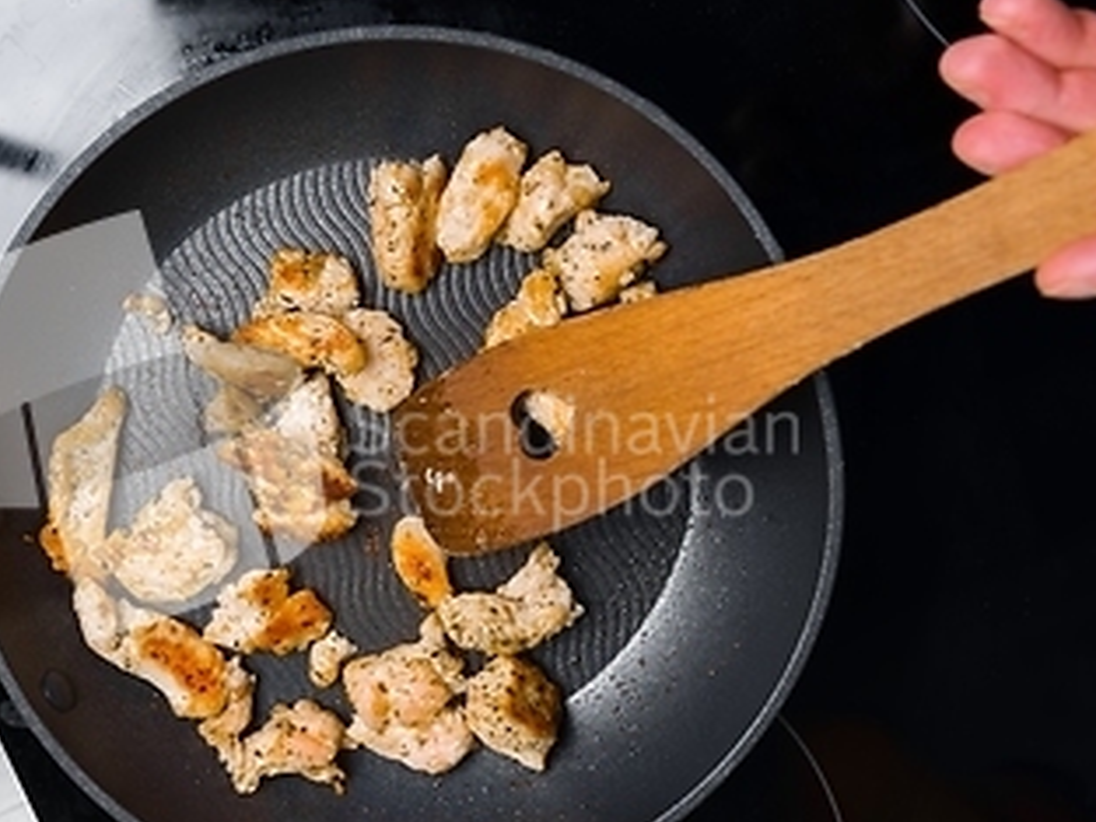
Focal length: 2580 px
Input: Give me the direct distance from the wooden spoon head at (565, 421) to the wooden spatula at (709, 355). (Unit: cm)
Output: 5.7
Input: How much jaw opening does the wooden spoon head require in cm?
Output: 5.8
Input: Would you mind estimating how wide the chicken piece at (82, 487) is in cm?
Output: 2.0
Input: bigger one? the chicken piece at (82, 487) vs the wooden spoon head
Output: wooden spoon head
